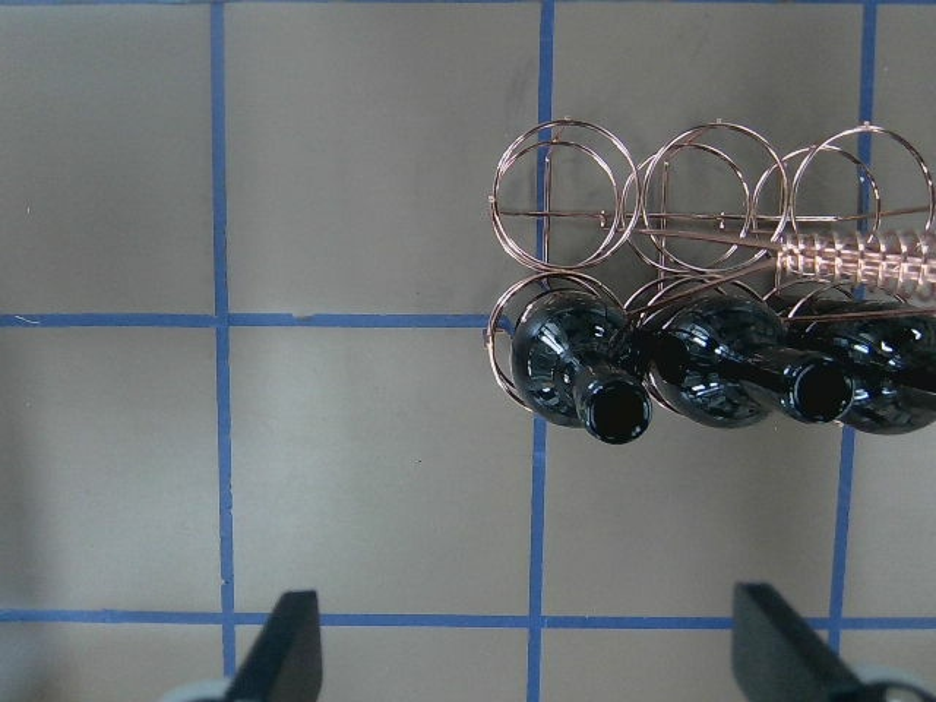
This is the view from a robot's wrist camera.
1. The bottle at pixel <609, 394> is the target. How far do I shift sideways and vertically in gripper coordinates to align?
right: 42 mm; up: 29 mm
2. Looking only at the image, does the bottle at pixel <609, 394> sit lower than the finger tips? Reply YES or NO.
NO
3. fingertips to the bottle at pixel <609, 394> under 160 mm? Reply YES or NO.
YES
